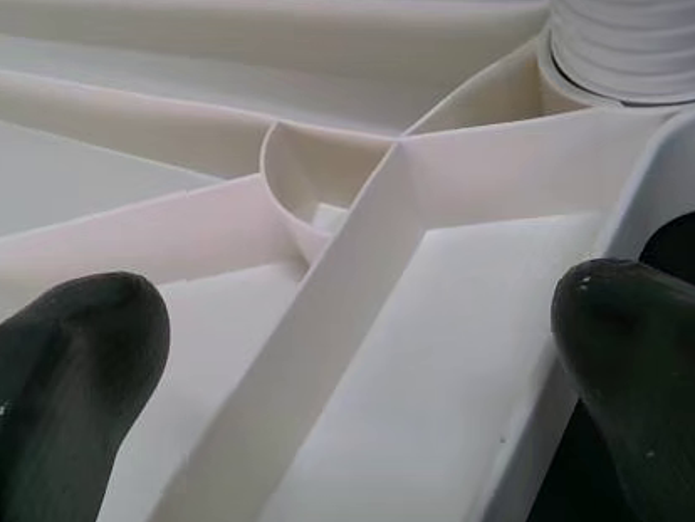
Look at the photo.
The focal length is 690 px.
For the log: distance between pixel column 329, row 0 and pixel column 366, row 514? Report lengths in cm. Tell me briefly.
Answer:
Close to 15.2 cm.
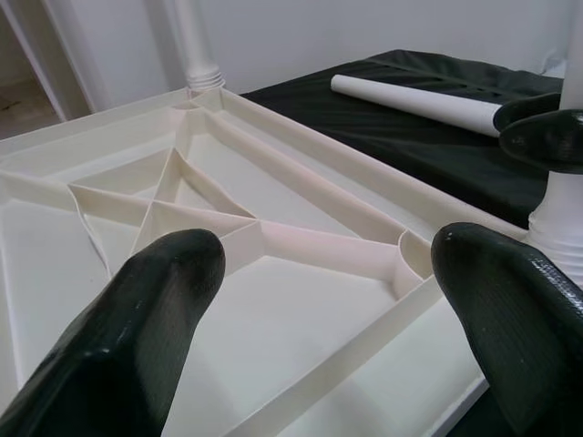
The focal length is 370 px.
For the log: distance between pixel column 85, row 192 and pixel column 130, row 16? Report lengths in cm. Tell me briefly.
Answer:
Close to 33.1 cm.
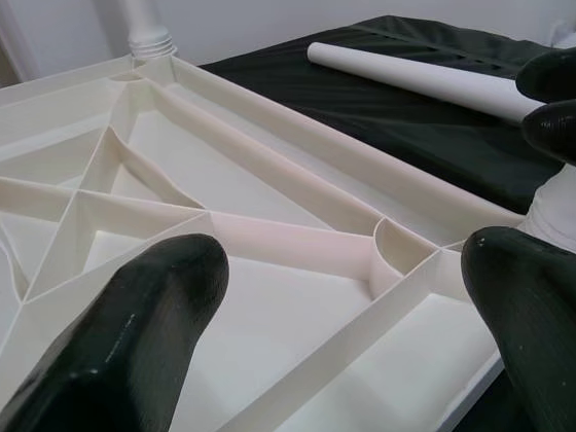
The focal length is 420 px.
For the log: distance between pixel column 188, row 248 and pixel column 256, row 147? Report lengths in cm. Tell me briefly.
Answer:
Close to 23.8 cm.
